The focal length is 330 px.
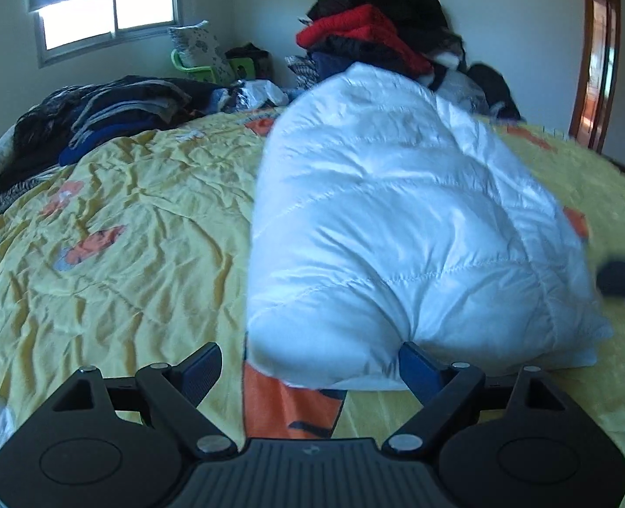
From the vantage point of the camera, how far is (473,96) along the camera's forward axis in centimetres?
139.0

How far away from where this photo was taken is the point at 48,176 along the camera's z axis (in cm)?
54.5

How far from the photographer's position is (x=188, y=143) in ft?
1.600

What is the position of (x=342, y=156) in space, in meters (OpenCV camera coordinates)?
(0.019, -0.063, 0.203)

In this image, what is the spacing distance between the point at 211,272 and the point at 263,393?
12.0 centimetres

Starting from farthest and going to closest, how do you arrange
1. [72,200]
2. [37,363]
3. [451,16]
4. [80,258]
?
[451,16] → [72,200] → [80,258] → [37,363]

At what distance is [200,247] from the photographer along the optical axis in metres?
0.287

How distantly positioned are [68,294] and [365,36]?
1.504 m

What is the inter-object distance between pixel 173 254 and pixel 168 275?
2.9 cm

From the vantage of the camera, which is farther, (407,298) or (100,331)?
(100,331)

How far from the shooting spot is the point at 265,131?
54.3cm

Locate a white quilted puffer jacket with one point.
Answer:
(401, 223)

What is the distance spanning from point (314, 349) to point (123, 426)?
9.4 cm

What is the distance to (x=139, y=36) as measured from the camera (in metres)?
1.583

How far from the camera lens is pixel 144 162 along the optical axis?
1.431 feet

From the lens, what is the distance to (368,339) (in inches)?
5.36

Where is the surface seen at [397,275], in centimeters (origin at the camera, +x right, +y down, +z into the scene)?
(4.1, 1.0, 15.3)

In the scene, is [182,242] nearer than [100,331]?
No

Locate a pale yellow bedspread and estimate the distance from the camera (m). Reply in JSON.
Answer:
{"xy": [117, 241], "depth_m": 0.301}
